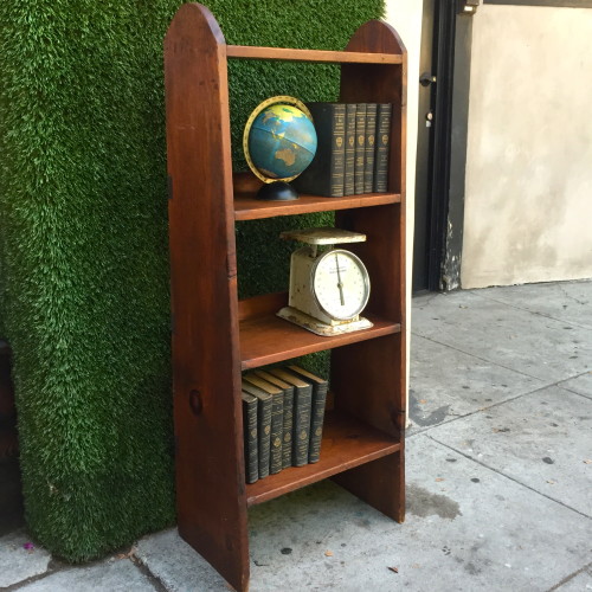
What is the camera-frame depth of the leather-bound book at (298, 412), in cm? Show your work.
Opposite edges: (278, 369), (302, 466)
Physical size parallel to the image plane ≈ 31.4 cm
Size in pixels = √((302 − 278)² + (466 − 369)²) = 100 px
Focal length ≈ 740 px
Distance = focal length × physical size / size in pixels = 740 × 31.4 / 100 = 232.4 cm
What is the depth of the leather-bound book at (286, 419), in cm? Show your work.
Opposite edges: (262, 369), (288, 467)
Physical size parallel to the image plane ≈ 31.6 cm
Size in pixels = √((288 − 262)² + (467 − 369)²) = 101 px
Distance = focal length × physical size / size in pixels = 740 × 31.6 / 101 = 231.5 cm
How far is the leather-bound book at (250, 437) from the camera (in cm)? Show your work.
Opposite edges: (249, 393), (253, 482)
Physical size parallel to the image plane ≈ 26.6 cm
Size in pixels = √((253 − 249)² + (482 − 393)²) = 89 px
Distance = focal length × physical size / size in pixels = 740 × 26.6 / 89 = 221.2 cm
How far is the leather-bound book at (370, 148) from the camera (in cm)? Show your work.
Opposite edges: (372, 103), (368, 193)
Physical size parallel to the image plane ≈ 26.8 cm
Size in pixels = √((372 − 368)² + (193 − 103)²) = 90 px
Distance = focal length × physical size / size in pixels = 740 × 26.8 / 90 = 220.4 cm
